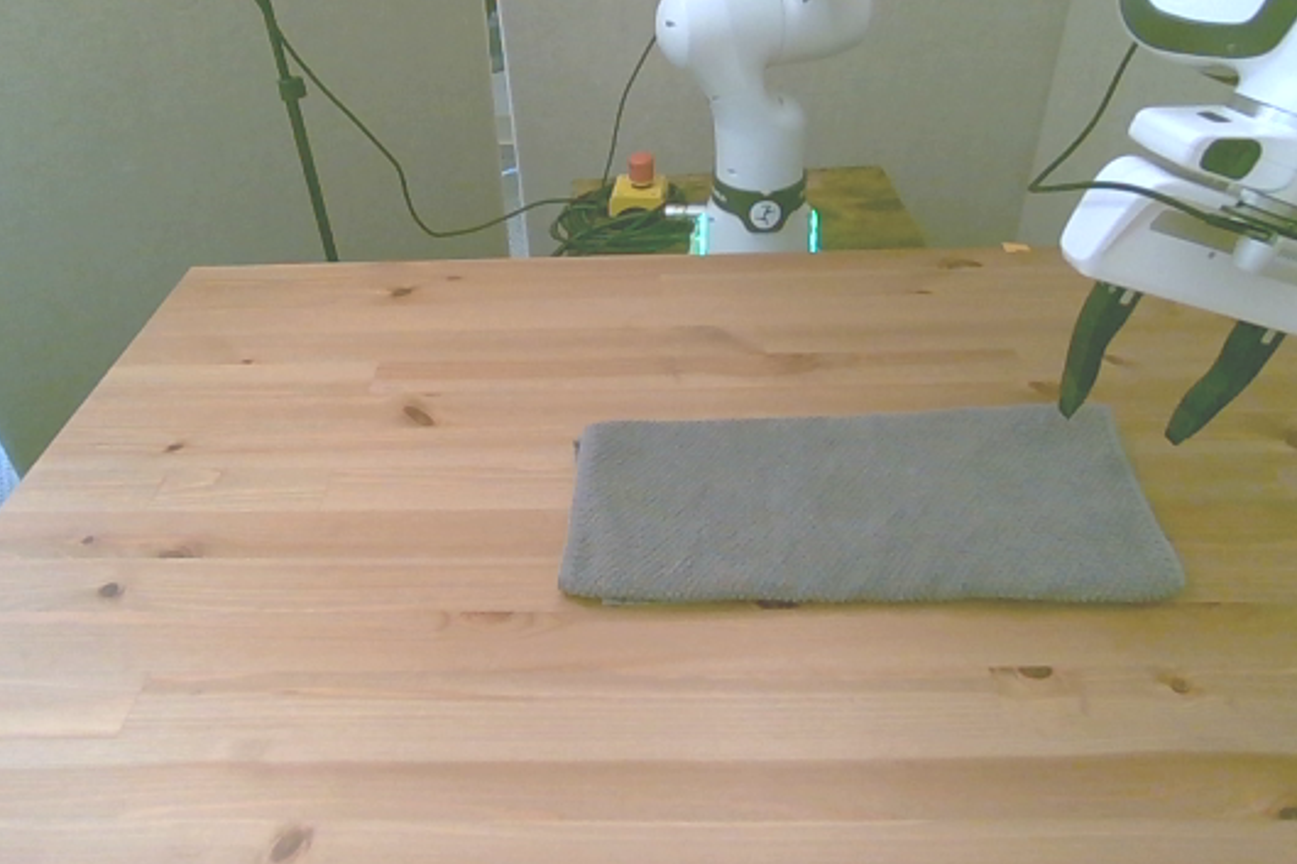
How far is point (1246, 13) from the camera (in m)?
0.536
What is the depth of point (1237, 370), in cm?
62.5
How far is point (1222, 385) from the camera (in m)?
0.630
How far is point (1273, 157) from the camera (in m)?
0.533
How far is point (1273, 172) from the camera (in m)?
0.536
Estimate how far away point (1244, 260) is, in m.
0.581
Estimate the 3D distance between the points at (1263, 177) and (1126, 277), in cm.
8.9
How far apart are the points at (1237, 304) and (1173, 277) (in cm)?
5.0
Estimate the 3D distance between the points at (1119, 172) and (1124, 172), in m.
0.004
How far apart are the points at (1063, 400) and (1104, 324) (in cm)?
6.4
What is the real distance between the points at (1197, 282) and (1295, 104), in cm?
11.4
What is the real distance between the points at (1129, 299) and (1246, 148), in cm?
11.1
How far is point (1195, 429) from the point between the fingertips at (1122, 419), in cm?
4.7
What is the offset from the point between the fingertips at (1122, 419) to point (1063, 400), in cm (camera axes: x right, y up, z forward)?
-4.5, 1.4, -1.0
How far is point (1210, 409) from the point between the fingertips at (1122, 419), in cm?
5.4
